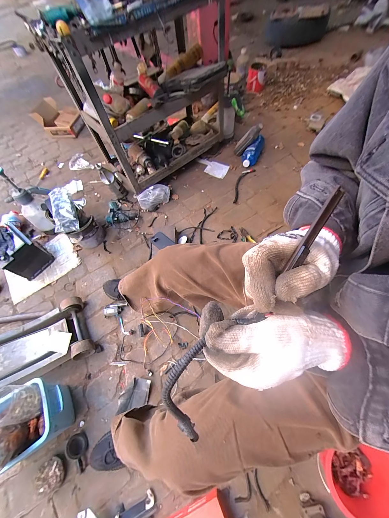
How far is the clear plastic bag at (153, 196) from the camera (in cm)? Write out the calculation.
Endpoints: (139, 206), (169, 188)
Real size ≈ 19.6 cm
Size in the image = √((169 - 139)² + (206 - 188)²) = 35 px
Focal length ≈ 200 px
Depth = focal length × real size / size in the image = 200 × 19.6 / 35 = 112.0 cm
